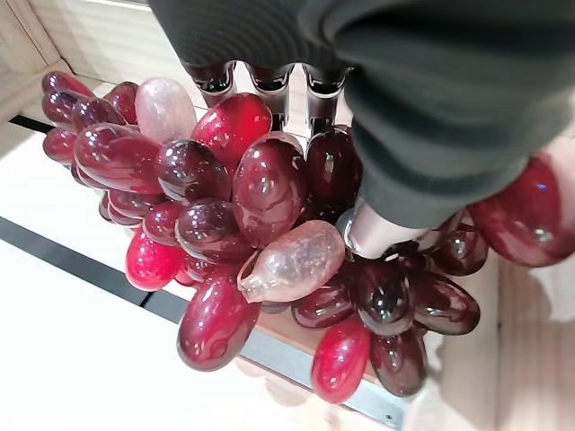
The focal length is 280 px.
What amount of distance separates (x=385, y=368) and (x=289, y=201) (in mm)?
67

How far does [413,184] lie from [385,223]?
0.055ft

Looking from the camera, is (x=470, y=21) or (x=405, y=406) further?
(x=405, y=406)

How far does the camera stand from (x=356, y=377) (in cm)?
10.0

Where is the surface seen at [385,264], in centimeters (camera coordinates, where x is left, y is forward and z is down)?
(-2.9, 8.9, 1.1)

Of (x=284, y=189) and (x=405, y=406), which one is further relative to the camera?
(x=405, y=406)

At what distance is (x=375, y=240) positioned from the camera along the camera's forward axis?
0.256ft

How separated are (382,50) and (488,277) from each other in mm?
96

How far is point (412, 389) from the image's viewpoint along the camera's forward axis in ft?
0.31

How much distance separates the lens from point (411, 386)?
0.307ft

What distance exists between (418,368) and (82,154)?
0.13 meters

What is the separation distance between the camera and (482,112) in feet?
0.13

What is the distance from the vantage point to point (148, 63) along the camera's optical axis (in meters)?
0.22

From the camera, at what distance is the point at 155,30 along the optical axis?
0.20 meters

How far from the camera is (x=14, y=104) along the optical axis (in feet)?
0.68

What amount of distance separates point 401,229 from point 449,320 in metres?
0.04

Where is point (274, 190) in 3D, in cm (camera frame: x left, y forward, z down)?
(0.5, 7.5, -1.1)

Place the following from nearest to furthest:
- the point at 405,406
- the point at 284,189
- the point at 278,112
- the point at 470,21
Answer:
1. the point at 470,21
2. the point at 284,189
3. the point at 405,406
4. the point at 278,112

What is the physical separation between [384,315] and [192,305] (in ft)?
0.19

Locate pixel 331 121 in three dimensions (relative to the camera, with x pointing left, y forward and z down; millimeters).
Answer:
(-21, 149, -58)

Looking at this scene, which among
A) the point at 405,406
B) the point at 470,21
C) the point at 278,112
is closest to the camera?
the point at 470,21

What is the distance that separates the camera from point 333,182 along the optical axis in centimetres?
9.0

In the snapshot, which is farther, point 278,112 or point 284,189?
point 278,112
